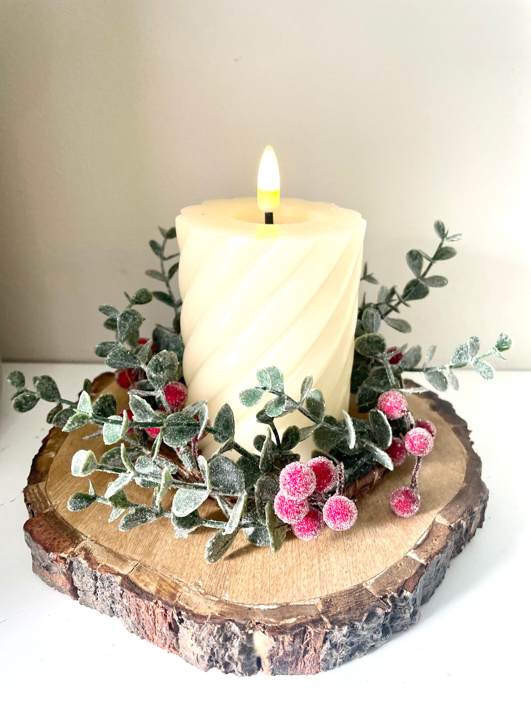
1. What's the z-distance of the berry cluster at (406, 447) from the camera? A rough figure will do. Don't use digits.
three hundred seventeen millimetres
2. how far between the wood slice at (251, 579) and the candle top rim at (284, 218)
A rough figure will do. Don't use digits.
one hundred fifty-one millimetres
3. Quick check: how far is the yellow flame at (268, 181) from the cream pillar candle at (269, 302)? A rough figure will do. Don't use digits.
fifty-one millimetres
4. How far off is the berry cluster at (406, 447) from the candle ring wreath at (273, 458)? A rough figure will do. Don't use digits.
sixty-four millimetres
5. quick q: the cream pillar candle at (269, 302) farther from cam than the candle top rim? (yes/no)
no
